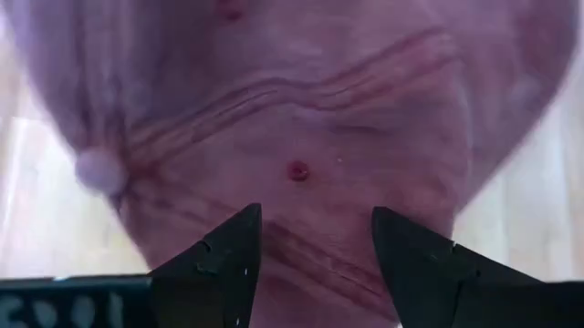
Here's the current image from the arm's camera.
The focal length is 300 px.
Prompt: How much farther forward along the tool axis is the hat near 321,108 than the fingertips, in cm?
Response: approximately 4.3 cm

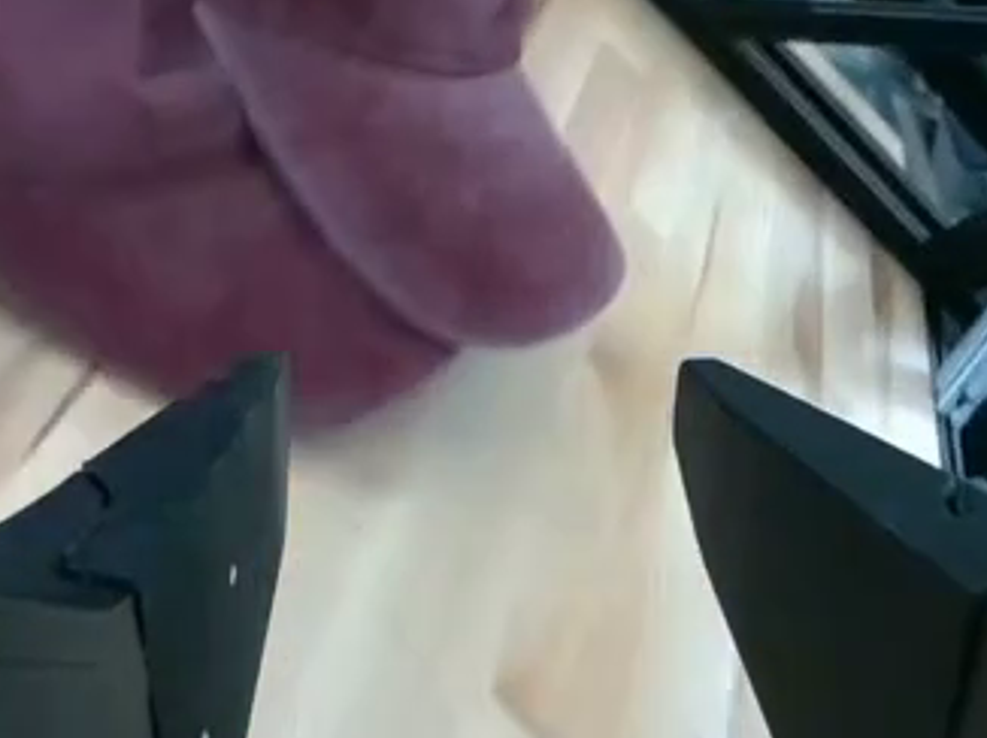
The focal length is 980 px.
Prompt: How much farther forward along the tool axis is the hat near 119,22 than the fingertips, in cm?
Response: approximately 12.3 cm

